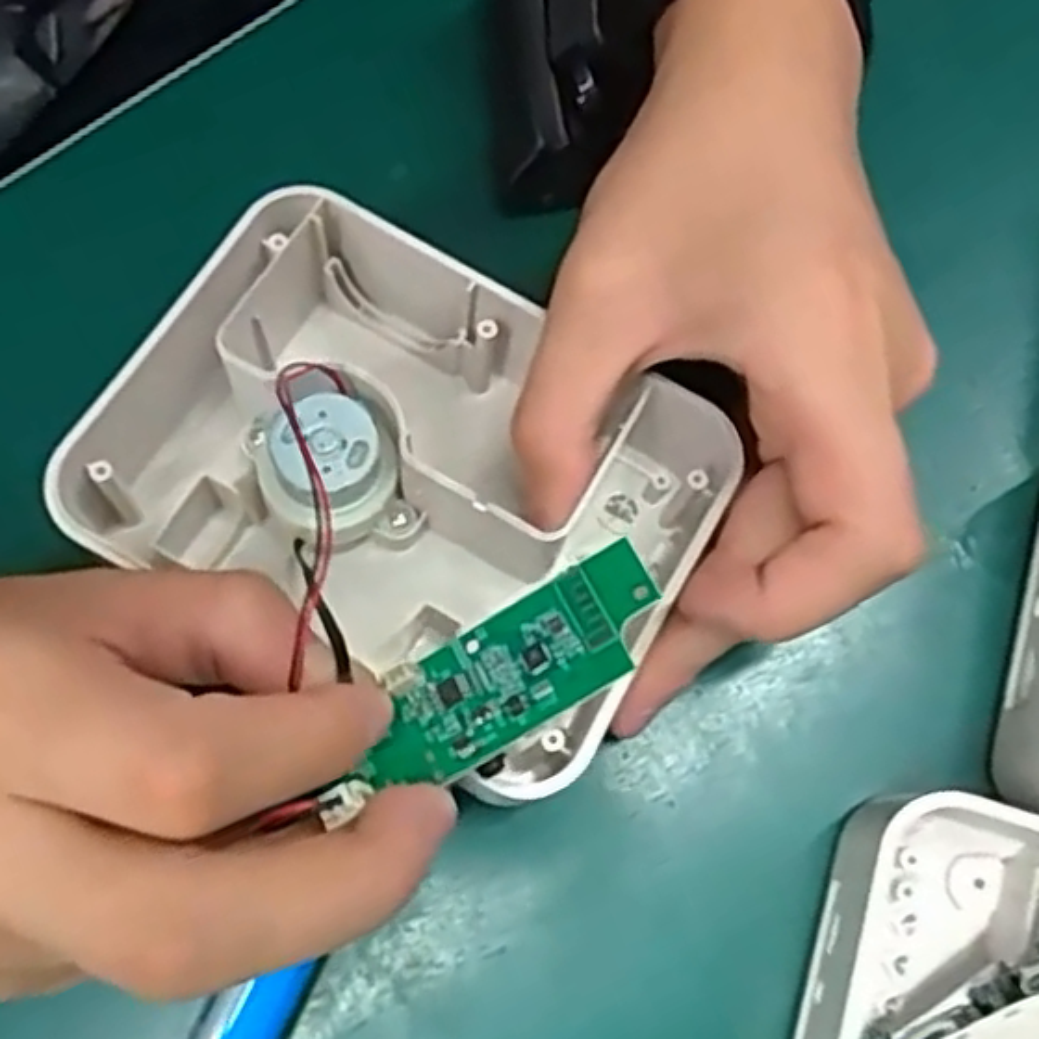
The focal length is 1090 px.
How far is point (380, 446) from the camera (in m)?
0.234
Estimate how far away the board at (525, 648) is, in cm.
19.3
